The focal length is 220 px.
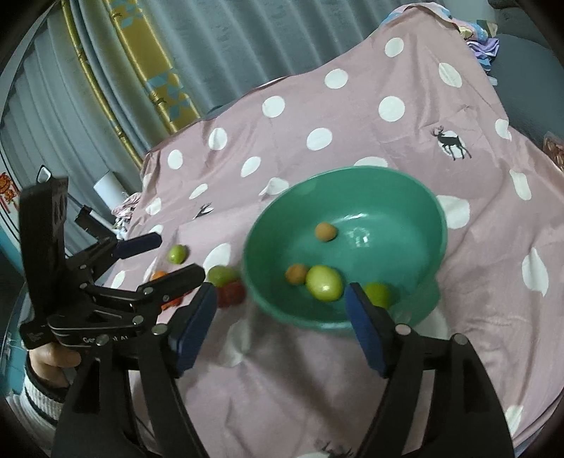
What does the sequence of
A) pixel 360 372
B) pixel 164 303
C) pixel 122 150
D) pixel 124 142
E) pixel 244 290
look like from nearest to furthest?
pixel 164 303 → pixel 360 372 → pixel 244 290 → pixel 124 142 → pixel 122 150

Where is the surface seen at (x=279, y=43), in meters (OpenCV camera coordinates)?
(-0.018, -0.865, 0.729)

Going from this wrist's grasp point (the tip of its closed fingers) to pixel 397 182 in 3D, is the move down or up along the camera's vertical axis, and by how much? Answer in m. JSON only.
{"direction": "up", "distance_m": 0.091}

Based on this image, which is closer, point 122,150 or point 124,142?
point 124,142

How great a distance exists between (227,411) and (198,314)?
172 millimetres

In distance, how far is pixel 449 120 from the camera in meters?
0.318

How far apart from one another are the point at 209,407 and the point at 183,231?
371 millimetres

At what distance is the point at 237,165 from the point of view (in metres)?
0.612

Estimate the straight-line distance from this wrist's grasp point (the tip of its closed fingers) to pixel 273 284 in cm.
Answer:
11.3

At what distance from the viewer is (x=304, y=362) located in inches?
7.18

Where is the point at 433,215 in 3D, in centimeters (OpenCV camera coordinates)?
(14.2, -1.4, 16.9)

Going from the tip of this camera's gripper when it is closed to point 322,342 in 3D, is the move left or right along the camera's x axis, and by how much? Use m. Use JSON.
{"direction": "right", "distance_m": 0.038}

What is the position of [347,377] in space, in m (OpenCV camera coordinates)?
(0.058, 0.135, 0.158)

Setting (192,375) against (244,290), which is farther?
(244,290)

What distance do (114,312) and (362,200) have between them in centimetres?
28.6

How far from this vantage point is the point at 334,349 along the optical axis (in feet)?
0.602

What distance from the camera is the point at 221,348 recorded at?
0.228 metres

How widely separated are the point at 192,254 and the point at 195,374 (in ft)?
0.867

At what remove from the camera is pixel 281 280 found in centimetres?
25.3

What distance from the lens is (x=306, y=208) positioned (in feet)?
0.959

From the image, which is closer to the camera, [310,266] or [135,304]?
[135,304]

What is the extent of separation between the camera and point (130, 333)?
0.081 m

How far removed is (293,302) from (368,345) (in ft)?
0.534

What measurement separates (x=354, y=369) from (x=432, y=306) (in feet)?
0.316

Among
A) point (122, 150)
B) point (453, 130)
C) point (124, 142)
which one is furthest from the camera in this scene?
point (122, 150)

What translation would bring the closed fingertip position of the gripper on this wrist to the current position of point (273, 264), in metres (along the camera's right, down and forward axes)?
(-0.013, 0.006, 0.130)

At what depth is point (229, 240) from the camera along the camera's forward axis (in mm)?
384
